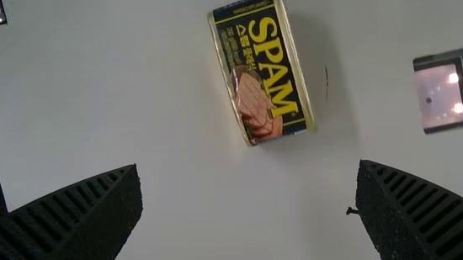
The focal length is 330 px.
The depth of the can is 22 centimeters.
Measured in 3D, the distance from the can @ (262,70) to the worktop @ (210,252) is 16 centimeters.
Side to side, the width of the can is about 5 centimeters.
